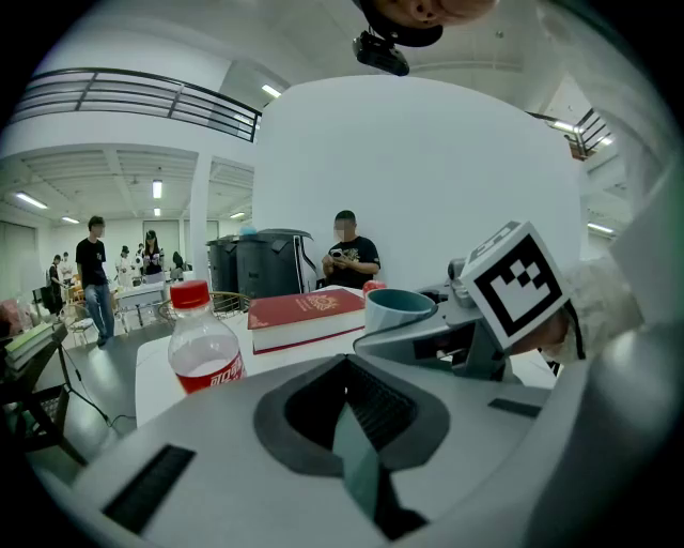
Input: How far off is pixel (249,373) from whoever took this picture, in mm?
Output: 203 millimeters
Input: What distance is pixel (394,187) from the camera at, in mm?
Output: 1252 millimeters
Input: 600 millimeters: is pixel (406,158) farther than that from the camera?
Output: yep
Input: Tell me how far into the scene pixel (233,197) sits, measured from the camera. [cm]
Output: 398 centimeters
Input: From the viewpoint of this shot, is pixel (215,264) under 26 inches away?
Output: nope
